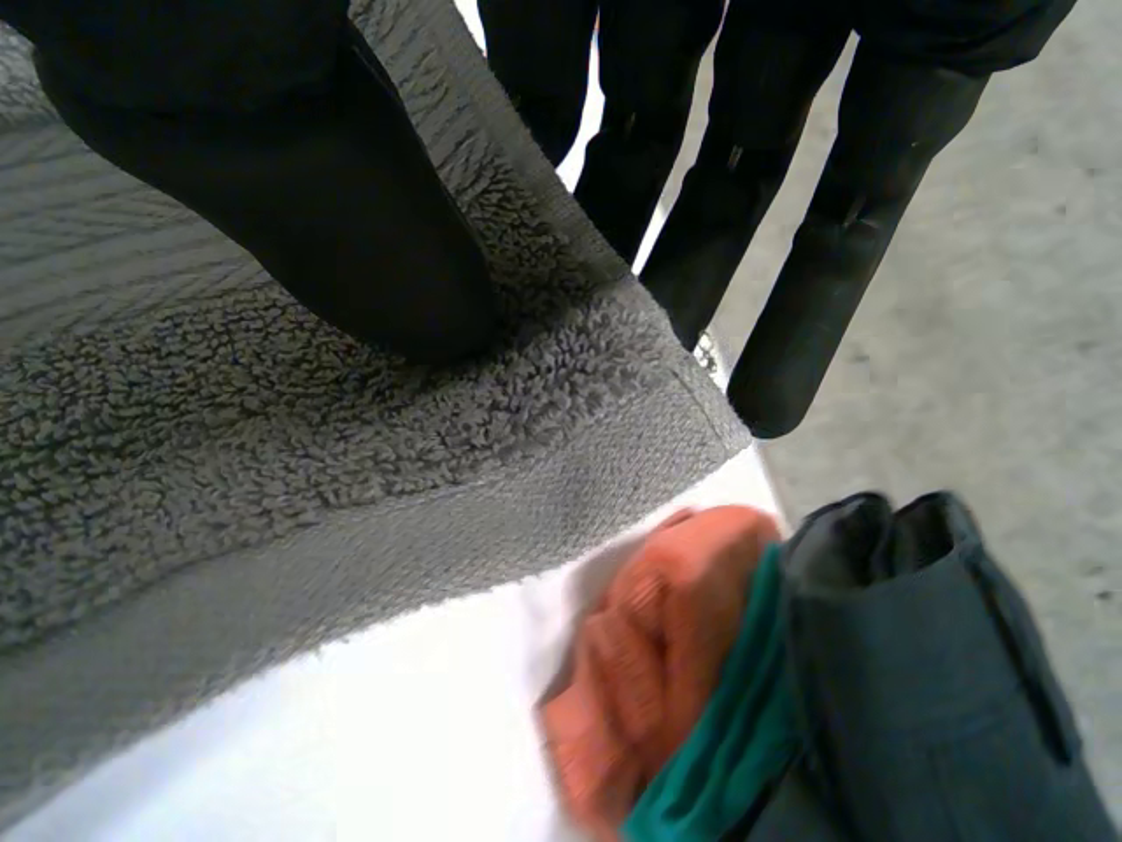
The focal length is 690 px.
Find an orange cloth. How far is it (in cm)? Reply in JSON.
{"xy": [656, 639], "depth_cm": 25.4}
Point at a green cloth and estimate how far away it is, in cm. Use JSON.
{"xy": [742, 744], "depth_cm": 22.0}
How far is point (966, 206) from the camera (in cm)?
49.7
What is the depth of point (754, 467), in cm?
58.7
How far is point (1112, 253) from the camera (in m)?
0.47
